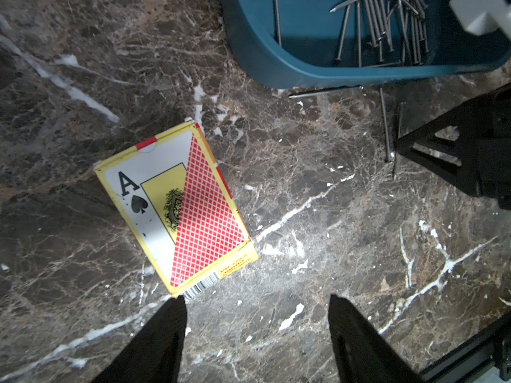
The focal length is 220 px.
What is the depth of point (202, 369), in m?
0.180
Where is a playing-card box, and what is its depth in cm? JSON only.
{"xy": [163, 181], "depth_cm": 14.2}
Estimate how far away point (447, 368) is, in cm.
28.6
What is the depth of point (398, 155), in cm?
23.1
